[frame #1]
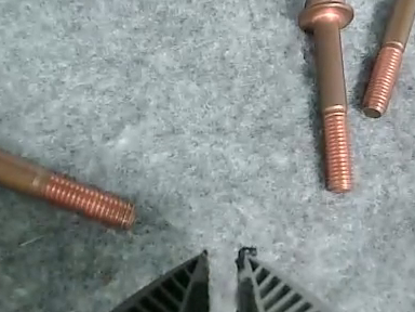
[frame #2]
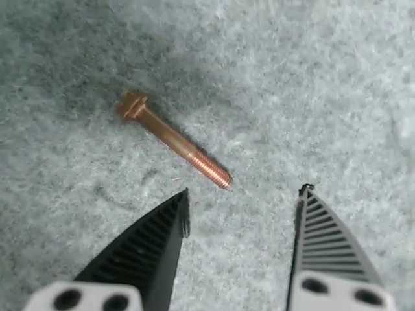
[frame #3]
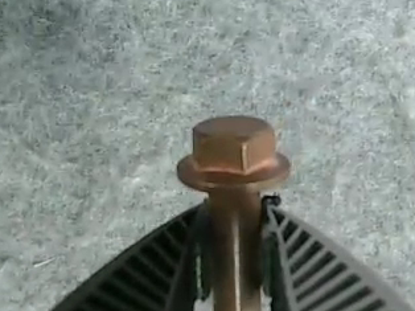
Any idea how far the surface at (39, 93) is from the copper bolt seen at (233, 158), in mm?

I get 118 mm.

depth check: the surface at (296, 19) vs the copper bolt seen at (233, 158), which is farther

The surface at (296, 19) lies farther out.

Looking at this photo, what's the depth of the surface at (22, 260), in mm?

Roughly 210 mm.

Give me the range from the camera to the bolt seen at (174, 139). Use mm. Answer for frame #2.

166 mm, roughly.

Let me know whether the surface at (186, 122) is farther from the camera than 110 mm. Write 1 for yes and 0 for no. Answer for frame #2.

1

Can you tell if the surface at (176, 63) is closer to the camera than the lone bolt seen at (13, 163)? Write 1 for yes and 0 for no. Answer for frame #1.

0

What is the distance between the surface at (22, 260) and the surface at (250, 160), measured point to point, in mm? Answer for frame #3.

Around 119 mm, point to point.

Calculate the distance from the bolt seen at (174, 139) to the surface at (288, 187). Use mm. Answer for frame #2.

About 78 mm apart.

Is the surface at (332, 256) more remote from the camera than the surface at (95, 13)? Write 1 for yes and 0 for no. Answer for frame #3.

0

